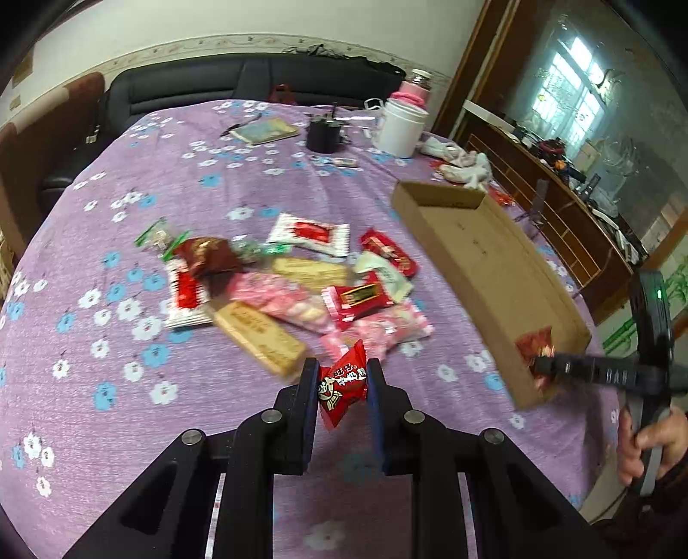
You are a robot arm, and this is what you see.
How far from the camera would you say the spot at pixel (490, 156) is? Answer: 1013mm
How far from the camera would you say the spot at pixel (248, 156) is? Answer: 345mm
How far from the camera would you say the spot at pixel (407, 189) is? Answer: 311mm
